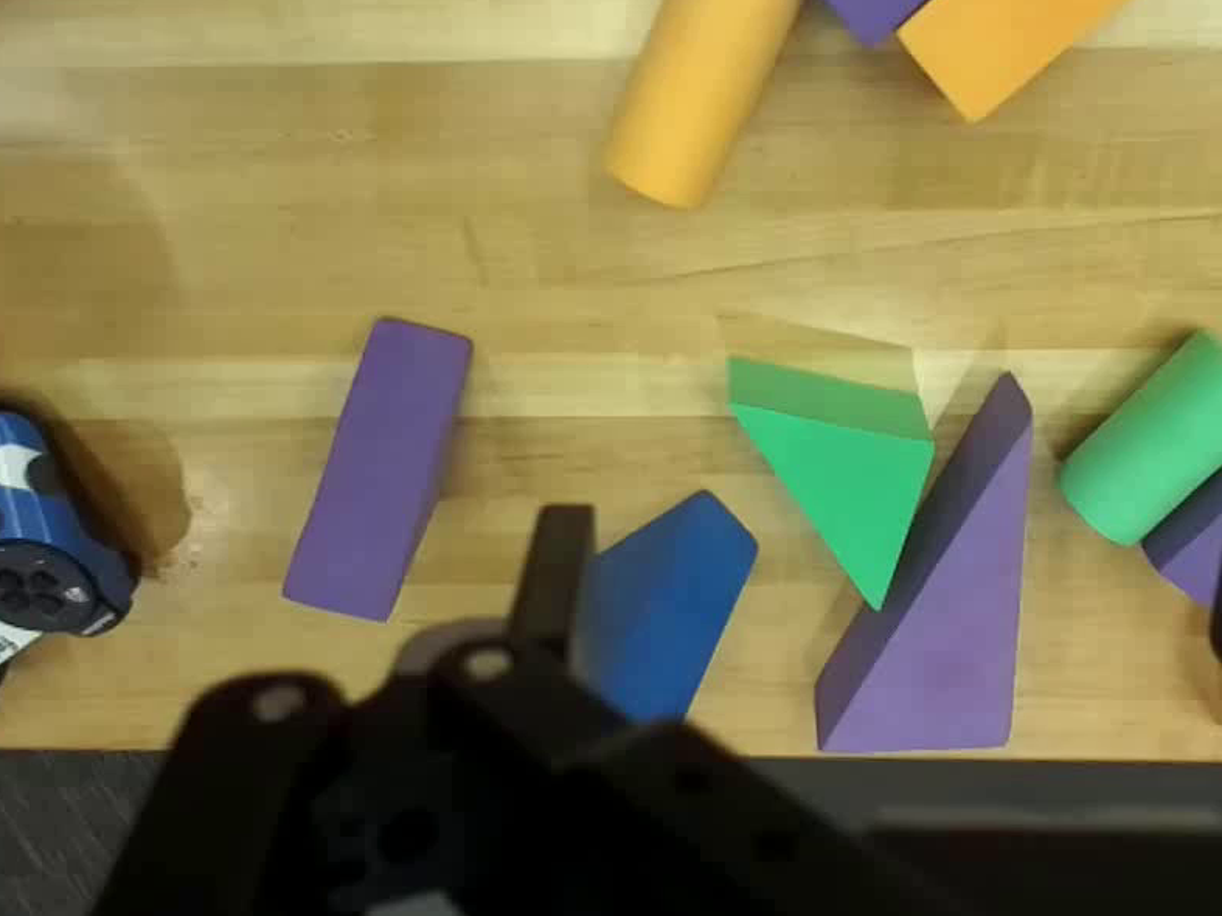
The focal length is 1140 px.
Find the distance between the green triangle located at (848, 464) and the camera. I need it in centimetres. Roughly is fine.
39 centimetres
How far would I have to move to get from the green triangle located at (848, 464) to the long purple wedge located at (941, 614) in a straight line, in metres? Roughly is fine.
0.07 metres
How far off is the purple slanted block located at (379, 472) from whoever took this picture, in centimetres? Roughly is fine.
40 centimetres
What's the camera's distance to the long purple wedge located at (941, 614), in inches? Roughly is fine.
17 inches
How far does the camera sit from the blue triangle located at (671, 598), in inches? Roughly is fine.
16 inches
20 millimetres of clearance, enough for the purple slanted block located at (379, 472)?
no
